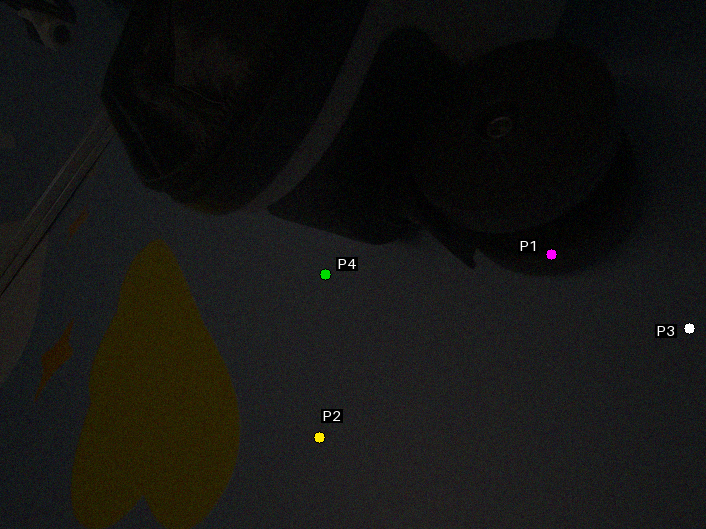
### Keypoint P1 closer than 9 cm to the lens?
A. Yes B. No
B

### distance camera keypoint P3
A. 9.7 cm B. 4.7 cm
A

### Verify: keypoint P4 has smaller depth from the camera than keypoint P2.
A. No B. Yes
A

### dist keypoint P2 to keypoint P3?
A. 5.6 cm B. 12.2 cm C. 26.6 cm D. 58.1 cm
B

